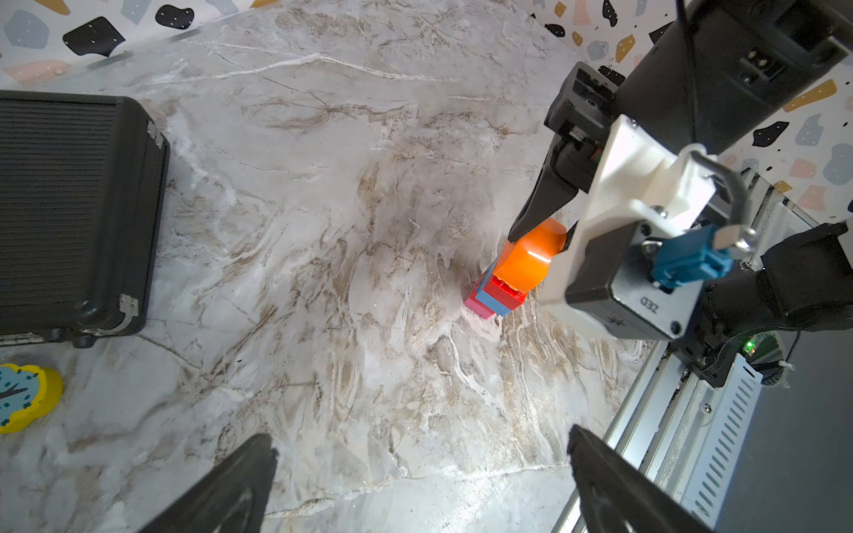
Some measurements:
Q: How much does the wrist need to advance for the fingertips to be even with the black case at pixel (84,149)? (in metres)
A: 0.216
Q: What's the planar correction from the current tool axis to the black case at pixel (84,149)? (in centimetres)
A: 29.1 left / 6.4 up
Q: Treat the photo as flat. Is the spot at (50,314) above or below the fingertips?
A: above
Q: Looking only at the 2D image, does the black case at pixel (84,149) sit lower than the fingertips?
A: no
